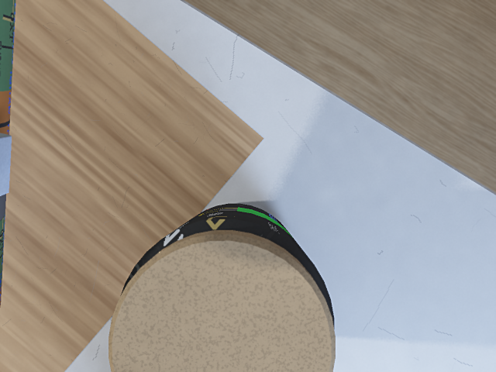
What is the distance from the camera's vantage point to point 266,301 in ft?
0.448

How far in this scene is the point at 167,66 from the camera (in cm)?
26.6

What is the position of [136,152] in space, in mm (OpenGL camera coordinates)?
(-76, 23, -267)

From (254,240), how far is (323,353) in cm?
4.6

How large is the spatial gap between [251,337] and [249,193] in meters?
0.140

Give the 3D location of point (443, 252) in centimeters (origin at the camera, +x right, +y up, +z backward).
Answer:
(13.3, -4.5, -26.9)

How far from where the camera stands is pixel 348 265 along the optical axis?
269 mm

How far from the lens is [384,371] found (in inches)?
10.62

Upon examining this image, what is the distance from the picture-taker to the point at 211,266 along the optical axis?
136mm

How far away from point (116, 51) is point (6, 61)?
15.2 centimetres

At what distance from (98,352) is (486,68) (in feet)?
4.036

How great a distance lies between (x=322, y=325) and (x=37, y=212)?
0.709 ft

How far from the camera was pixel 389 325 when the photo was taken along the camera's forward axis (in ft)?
0.884

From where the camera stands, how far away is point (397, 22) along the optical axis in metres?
1.113

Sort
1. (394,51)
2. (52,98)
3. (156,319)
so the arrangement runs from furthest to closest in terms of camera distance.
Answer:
(394,51), (52,98), (156,319)

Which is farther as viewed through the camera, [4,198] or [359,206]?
[359,206]

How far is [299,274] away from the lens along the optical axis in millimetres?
136

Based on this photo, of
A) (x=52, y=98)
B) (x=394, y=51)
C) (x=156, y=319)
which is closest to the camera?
(x=156, y=319)

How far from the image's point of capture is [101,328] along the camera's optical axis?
269 mm

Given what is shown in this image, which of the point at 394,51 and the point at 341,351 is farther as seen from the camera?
the point at 394,51

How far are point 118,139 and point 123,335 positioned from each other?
161 millimetres

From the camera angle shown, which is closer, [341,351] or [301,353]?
[301,353]

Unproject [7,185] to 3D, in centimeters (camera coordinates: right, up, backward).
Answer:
(-7.6, 0.0, -12.5)
